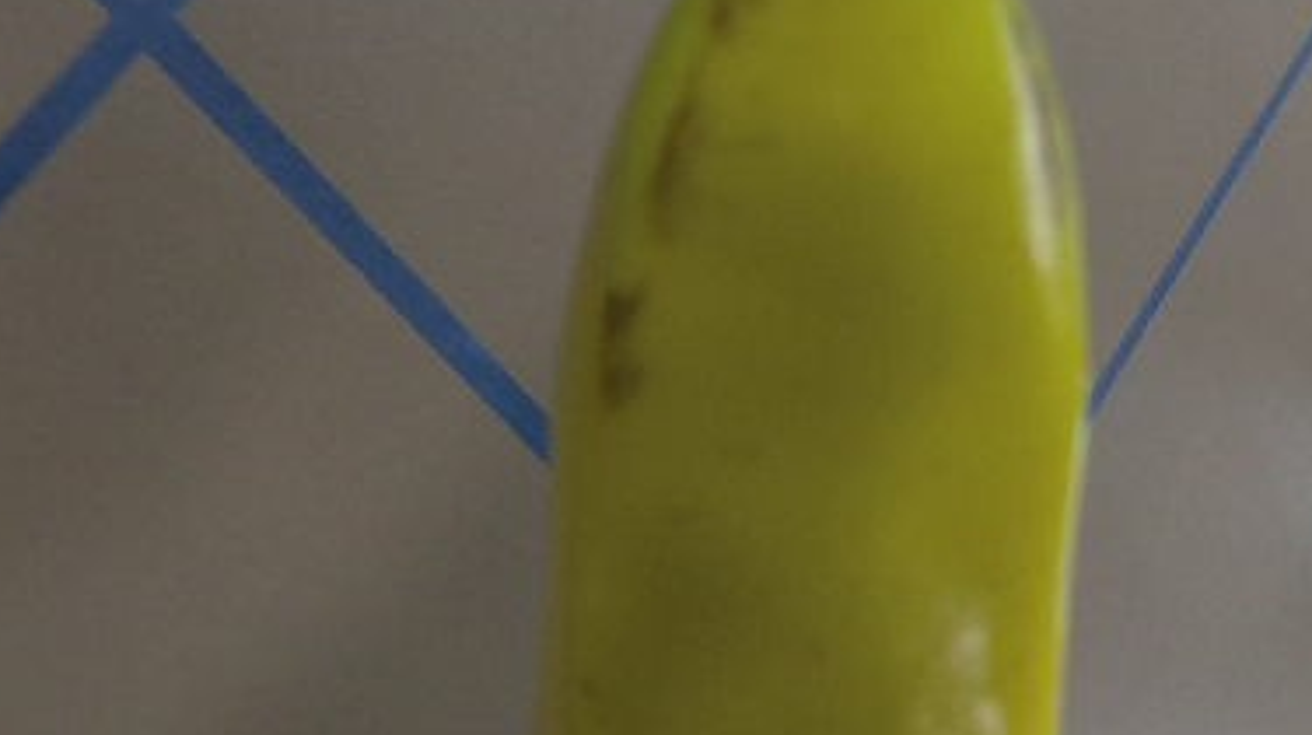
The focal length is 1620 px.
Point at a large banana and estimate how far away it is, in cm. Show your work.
Pixel: (820, 358)
Opposite edges: (556, 421), (1080, 454)
Apparent span = √((1080 - 556)² + (454 - 421)²) = 525 px
Physical span ≈ 4.2 cm
Distance from the camera = focal length · physical span / apparent span = 1620 · 4.2 / 525 = 13.0 cm
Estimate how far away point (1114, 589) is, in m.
0.68
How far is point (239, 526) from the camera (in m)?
0.39
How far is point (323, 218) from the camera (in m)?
0.39
